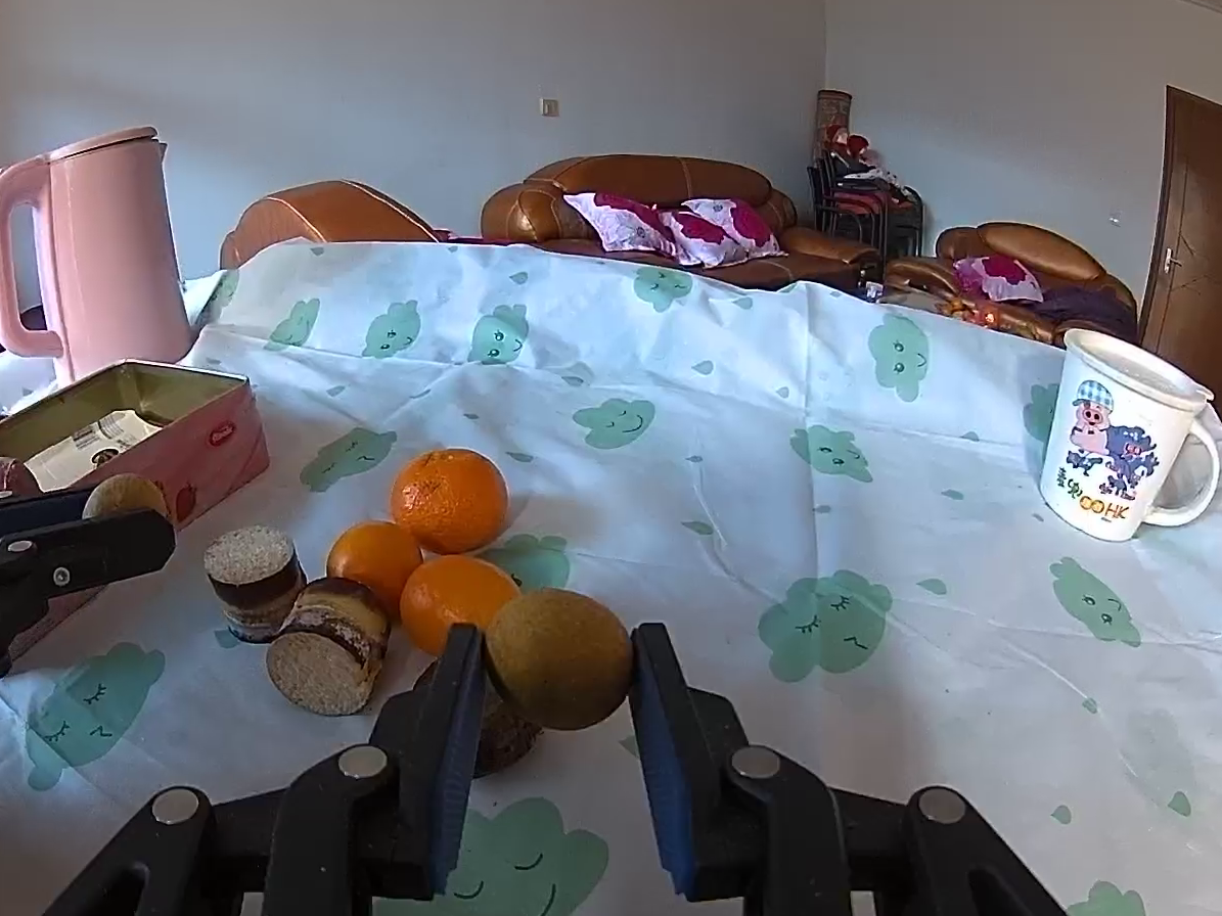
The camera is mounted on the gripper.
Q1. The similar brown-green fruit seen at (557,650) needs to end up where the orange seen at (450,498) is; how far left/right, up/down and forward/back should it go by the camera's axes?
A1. left by 3.9 cm, up by 2.2 cm, forward by 13.0 cm

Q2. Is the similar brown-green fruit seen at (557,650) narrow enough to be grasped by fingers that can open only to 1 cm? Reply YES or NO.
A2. NO

